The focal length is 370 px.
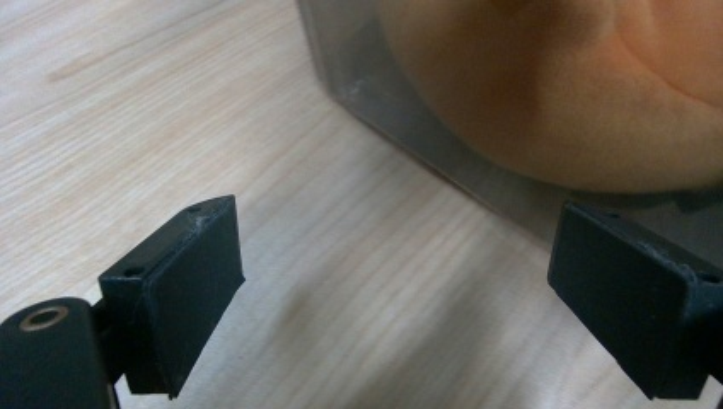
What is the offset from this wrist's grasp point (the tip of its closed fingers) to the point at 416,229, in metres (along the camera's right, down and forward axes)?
(0.010, 0.001, 0.018)

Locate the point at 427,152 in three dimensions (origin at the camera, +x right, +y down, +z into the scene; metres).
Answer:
(0.025, -0.020, 0.141)

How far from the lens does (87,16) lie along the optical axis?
17.7cm

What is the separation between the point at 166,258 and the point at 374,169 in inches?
3.47

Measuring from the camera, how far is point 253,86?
15.9 cm

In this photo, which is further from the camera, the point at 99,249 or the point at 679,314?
the point at 99,249

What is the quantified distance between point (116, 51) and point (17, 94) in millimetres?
43

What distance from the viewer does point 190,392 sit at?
110 mm

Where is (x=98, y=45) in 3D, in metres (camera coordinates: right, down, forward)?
(-0.122, -0.074, 0.169)

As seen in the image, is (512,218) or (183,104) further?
(183,104)

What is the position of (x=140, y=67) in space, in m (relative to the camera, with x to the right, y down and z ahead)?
(-0.098, -0.061, 0.163)

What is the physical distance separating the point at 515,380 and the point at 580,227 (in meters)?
0.056

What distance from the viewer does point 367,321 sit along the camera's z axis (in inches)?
4.68

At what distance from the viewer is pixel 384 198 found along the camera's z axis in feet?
0.449

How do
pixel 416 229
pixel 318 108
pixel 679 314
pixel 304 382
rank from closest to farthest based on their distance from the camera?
pixel 679 314, pixel 304 382, pixel 416 229, pixel 318 108

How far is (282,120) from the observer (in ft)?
0.497

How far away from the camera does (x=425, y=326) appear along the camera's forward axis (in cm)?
11.8

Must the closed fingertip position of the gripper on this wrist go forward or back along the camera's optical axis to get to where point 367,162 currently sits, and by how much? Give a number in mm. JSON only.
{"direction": "forward", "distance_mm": 30}

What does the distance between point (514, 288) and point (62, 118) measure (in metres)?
0.189

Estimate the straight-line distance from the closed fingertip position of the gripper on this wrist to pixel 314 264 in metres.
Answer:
0.032

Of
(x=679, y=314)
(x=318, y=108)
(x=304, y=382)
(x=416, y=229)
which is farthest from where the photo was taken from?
(x=318, y=108)

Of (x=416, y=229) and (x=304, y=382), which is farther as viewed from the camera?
(x=416, y=229)

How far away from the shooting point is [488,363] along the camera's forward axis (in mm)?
114

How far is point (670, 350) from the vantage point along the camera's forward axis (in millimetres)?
64

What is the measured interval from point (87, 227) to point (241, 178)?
57 millimetres

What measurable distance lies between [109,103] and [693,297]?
0.643 feet

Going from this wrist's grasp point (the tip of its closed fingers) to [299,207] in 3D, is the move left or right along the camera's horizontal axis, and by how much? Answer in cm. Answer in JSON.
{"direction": "left", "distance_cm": 3.2}
